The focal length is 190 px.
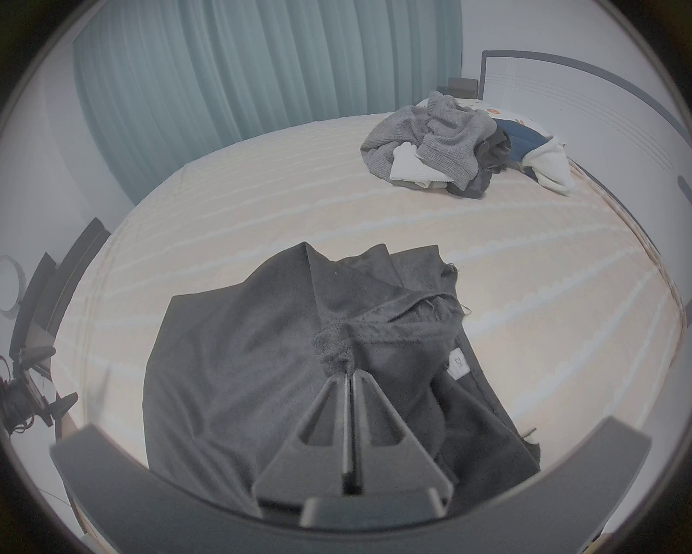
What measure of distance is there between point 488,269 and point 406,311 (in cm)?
12.3

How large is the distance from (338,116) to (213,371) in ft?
5.093

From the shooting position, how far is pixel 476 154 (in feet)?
0.761

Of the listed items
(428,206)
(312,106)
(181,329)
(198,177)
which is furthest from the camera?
(312,106)

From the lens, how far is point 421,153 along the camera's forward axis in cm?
23.2

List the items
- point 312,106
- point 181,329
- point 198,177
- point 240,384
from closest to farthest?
point 240,384, point 181,329, point 198,177, point 312,106

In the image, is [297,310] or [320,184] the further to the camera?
[320,184]

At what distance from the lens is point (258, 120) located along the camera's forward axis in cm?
103.5

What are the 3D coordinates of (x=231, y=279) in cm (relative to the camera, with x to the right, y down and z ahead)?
(-13.7, 0.2, 20.3)

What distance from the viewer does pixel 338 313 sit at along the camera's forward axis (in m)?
0.130

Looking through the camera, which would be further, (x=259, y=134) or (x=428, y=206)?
(x=259, y=134)

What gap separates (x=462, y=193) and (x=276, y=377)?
1.076 ft

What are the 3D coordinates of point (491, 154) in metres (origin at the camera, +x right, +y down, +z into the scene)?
(0.290, -0.245, 0.270)

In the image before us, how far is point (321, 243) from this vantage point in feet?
0.717

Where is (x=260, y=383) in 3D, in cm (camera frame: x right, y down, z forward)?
(-6.0, 7.4, 11.4)

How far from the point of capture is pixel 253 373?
119 millimetres

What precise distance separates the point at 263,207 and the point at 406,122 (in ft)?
0.971

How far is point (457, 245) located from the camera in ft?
0.633

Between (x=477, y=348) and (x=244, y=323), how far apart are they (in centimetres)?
18.9

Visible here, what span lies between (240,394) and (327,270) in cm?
11.5

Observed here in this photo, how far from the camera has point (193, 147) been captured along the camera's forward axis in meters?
1.072

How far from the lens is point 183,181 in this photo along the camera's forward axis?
0.596 meters

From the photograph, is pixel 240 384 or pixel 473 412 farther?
pixel 240 384
